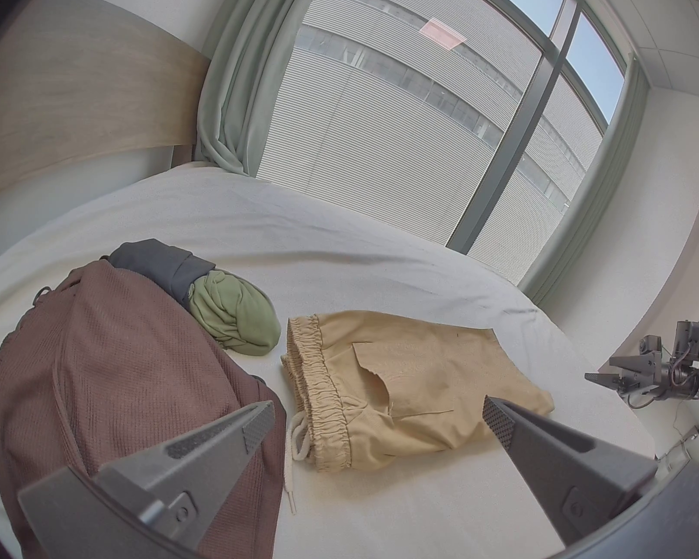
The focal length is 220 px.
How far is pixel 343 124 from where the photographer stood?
100.2 cm

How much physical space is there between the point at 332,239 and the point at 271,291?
32.6cm

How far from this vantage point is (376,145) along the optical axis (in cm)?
108.0

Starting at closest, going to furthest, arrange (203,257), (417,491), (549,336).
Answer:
(417,491) → (203,257) → (549,336)

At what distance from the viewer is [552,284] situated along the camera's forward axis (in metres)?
1.422

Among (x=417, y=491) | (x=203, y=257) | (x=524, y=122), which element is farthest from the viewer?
(x=524, y=122)

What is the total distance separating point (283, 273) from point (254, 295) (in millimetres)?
132

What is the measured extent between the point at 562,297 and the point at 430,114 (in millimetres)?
1761

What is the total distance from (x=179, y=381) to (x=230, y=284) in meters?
0.146

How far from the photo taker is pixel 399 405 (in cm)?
19.4

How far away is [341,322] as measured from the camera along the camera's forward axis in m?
0.270

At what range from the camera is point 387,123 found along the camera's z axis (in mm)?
1024

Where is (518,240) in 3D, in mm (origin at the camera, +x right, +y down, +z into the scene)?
(1246, -307, 1378)

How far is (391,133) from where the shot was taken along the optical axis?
105.4 centimetres

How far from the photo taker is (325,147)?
1050 millimetres

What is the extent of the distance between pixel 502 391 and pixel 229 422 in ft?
1.168

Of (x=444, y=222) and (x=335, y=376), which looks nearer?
(x=335, y=376)

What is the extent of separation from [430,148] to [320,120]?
615 millimetres

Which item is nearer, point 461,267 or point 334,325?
point 334,325

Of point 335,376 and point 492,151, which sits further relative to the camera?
point 492,151

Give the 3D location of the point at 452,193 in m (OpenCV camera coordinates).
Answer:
(0.637, -0.548, 1.274)

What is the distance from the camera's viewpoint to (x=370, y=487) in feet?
0.531

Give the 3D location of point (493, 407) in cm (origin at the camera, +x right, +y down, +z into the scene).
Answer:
(5.9, 5.4, 7.3)
